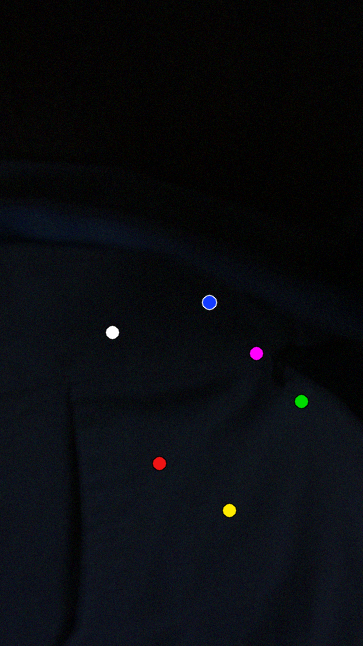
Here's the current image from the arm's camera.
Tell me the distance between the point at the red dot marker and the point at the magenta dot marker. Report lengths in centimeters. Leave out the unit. 5.7
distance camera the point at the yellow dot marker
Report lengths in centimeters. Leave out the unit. 13.3
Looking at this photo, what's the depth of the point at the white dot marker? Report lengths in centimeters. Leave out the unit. 11.0
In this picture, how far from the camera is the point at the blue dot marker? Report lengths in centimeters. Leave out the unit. 10.6
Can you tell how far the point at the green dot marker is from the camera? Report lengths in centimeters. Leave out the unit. 11.7
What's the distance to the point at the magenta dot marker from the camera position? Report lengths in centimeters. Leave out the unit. 11.0
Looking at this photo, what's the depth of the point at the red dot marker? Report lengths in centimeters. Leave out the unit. 12.6
